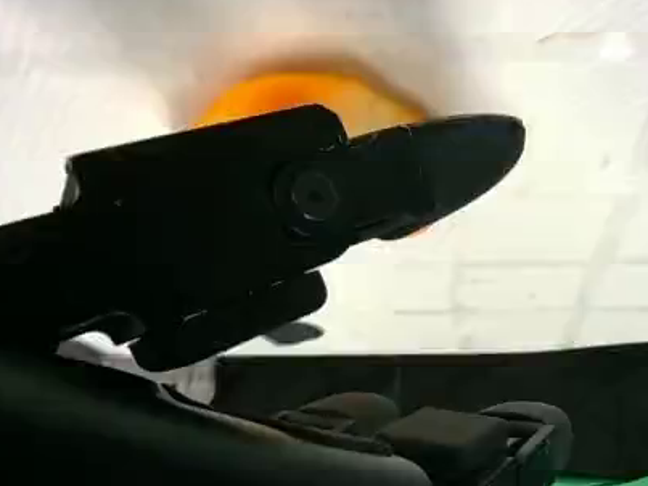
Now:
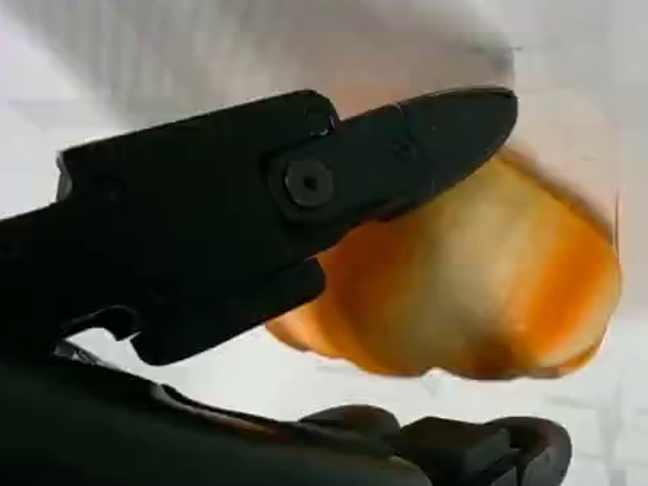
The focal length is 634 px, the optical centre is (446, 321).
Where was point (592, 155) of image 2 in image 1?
[419, 77]
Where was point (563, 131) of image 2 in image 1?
[398, 62]
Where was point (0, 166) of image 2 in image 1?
out of view
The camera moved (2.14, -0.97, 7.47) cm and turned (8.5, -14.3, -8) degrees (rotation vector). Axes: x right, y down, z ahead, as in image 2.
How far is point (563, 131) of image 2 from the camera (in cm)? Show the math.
Match in image 1: (398, 62)
Lens distortion: small
With the camera's turn undone = (398, 62) rotated by (-8.5, 14.3, 8) degrees = (585, 170)
Parallax in y = 170 - 131 = 39 px
Pixels from centre = 170 - 321 = -151 px
Depth = (focal length * move down - pixels from centre * move ahead) / parallax = (634 * (-0.97) - (-151) * 7.47) / 39 = (-614.98 - (-1127.97)) / 39 = 512.99 / 39 = 13.2 cm
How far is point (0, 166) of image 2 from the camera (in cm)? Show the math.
Match in image 1: out of view, so can't triangulate
Estimated depth ≈ 21.6 cm
